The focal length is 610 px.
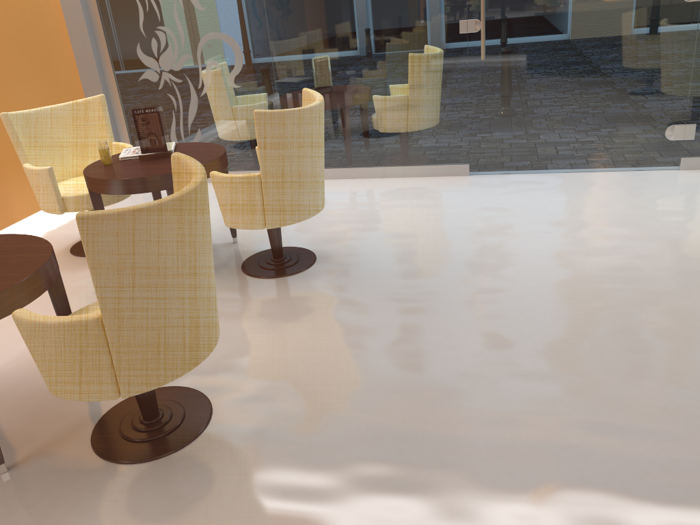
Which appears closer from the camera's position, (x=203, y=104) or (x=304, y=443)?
(x=304, y=443)

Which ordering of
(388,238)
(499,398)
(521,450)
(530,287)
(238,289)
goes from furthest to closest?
(388,238)
(238,289)
(530,287)
(499,398)
(521,450)

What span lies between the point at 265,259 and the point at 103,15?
10.1 feet

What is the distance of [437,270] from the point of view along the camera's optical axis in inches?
139

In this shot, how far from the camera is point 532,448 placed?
213 cm

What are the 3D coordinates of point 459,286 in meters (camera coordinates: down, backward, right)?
(0.13, -3.31, 0.60)

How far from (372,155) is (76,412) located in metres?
3.45

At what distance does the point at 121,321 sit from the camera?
1891mm

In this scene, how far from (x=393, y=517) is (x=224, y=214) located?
2071 mm

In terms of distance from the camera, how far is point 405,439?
2.23 meters

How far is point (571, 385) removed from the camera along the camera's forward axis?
2.43 metres

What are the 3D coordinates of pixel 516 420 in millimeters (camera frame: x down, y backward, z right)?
(592, -2267, 622)

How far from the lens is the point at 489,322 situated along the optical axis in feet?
9.64

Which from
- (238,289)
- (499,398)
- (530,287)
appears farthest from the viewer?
(238,289)

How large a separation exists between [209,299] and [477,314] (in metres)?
1.43

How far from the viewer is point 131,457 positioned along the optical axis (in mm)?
2262

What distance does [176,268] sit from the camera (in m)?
1.96

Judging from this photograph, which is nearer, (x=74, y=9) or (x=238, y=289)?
(x=238, y=289)

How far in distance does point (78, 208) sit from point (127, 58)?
6.68 ft

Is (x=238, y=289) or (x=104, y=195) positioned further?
(x=104, y=195)

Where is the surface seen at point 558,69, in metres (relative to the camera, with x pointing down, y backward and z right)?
(-1.50, -4.71, 1.62)

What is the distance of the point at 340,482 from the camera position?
2.06m

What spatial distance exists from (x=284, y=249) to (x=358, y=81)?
73.4 inches
